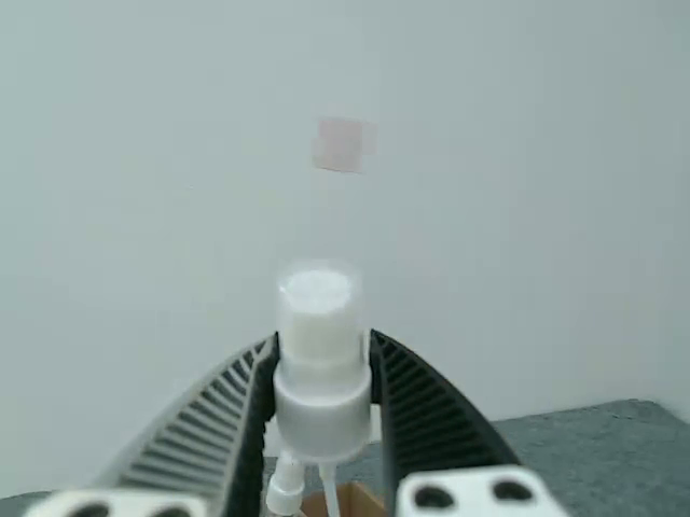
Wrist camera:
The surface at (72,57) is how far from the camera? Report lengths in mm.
Maybe 460 mm.
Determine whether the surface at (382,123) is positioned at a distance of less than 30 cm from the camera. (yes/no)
no
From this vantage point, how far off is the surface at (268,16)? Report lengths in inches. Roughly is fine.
About 19 in from the camera.
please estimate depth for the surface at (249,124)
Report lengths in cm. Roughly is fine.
About 51 cm.
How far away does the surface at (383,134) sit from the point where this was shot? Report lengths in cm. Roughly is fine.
Around 55 cm.
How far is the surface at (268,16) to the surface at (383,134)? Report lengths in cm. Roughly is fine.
They're about 17 cm apart.
